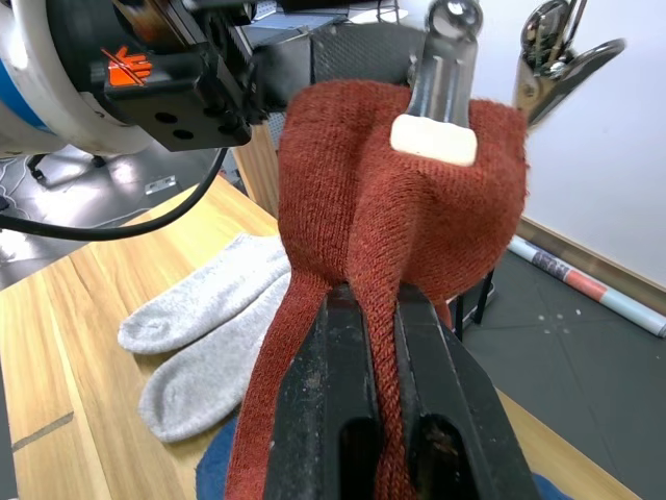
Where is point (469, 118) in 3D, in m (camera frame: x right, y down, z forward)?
(0.033, -0.030, 0.097)

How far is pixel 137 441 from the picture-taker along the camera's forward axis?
309 mm

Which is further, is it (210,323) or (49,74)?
(210,323)

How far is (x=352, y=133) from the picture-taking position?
4.19 inches

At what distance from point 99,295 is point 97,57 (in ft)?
1.261

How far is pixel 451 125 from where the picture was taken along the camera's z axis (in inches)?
3.61

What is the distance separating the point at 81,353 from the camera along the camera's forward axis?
1.250 feet

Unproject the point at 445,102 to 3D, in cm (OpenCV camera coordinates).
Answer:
(2.6, -3.3, 9.5)

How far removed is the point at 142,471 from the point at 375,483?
11.81 inches

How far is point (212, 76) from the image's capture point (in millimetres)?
112

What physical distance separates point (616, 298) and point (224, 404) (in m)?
1.083

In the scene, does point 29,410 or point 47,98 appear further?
point 29,410

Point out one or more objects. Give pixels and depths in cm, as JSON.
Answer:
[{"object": "clip", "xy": [434, 133], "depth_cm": 9.2}]

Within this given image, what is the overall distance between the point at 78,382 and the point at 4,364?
94 millimetres

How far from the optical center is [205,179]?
21.4cm

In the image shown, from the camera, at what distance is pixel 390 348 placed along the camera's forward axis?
0.237 ft

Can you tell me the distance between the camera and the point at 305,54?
0.126 meters

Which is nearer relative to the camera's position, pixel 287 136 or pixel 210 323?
pixel 287 136
